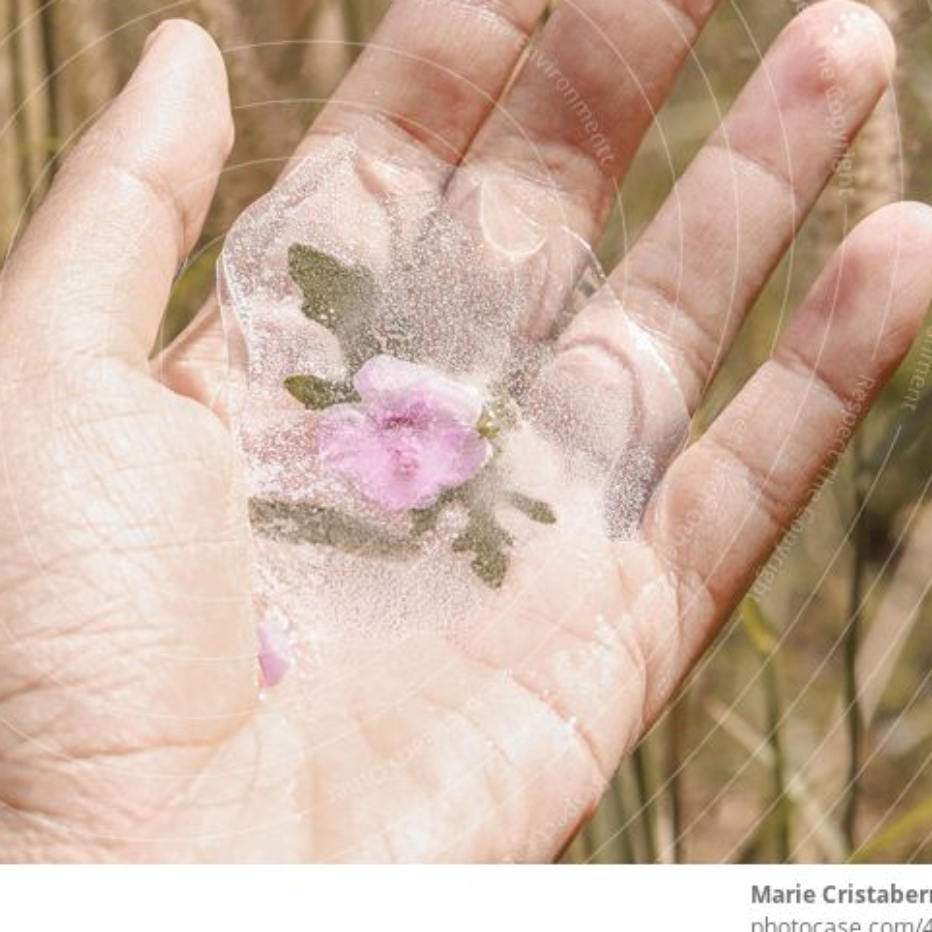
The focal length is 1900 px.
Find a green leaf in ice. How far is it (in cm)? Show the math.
Position in the image: (339, 300)
Edges: (300, 244), (374, 354)
Apparent size = sqrt((374 - 300)^2 + (354 - 244)^2) = 133 px
Physical size: about 1.7 cm
Distance from the camera = focal length * physical size / apparent size = 1900 * 1.7 / 133 = 24.3 cm
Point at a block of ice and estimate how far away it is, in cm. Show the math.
Position in the image: (428, 407)
Edges: (347, 140), (466, 627)
Apparent size = sqrt((466 - 347)^2 + (627 - 140)^2) = 501 px
Physical size: about 6.5 cm
Distance from the camera = focal length * physical size / apparent size = 1900 * 6.5 / 501 = 24.7 cm
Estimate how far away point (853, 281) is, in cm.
24.4
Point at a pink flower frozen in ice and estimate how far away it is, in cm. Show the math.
Position in the image: (405, 434)
Edges: (320, 432), (490, 443)
Apparent size = sqrt((490 - 320)^2 + (443 - 432)^2) = 170 px
Physical size: about 2.2 cm
Distance from the camera = focal length * physical size / apparent size = 1900 * 2.2 / 170 = 24.6 cm
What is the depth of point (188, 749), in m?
0.230
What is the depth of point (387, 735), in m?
0.238
